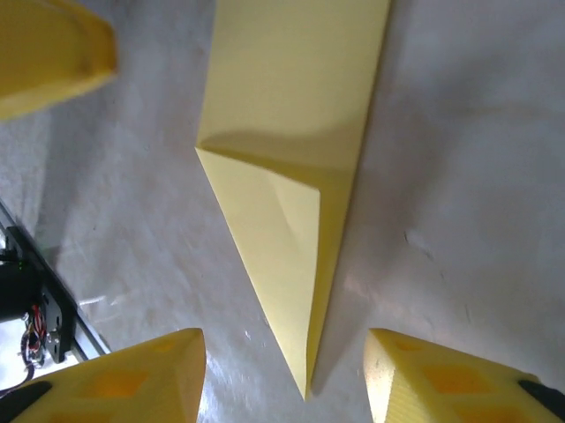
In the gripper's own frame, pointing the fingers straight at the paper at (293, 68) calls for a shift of 0.4 cm to the right and 6.5 cm up.
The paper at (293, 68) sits 11.2 cm from the gripper's fingertips.
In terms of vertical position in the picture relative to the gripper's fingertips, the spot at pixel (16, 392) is further down.
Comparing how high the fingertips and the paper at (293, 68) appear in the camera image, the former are lower.
